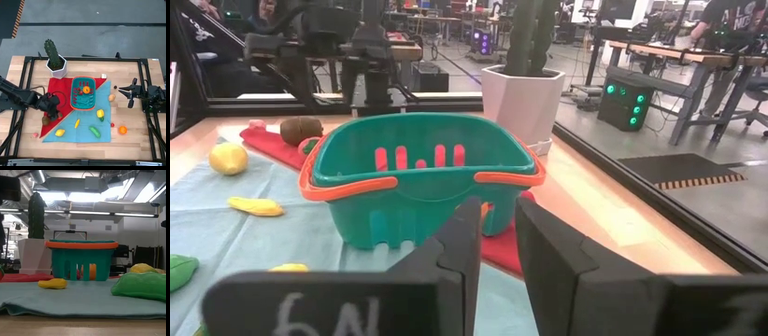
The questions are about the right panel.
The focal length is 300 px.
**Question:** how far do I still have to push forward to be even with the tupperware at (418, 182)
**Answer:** 146 millimetres

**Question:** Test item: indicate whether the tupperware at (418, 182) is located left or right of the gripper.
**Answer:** left

